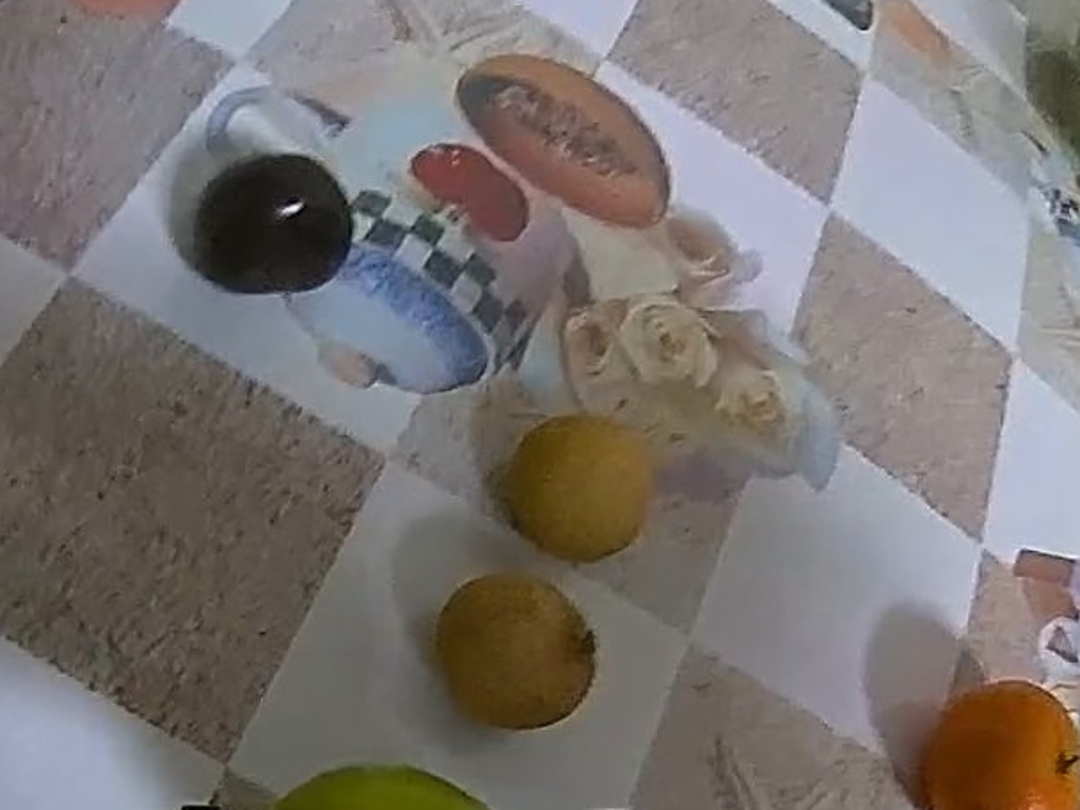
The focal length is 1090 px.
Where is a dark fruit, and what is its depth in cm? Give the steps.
Position in the image: (269, 224)
Opposite edges: (194, 222), (350, 222)
Apparent span = 350 - 194 = 156 px
Physical span: about 2.7 cm
Depth = focal length * physical span / apparent span = 1090 * 2.7 / 156 = 18.9 cm
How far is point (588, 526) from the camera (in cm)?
18.4
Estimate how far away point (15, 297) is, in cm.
18.0
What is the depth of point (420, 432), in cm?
19.7
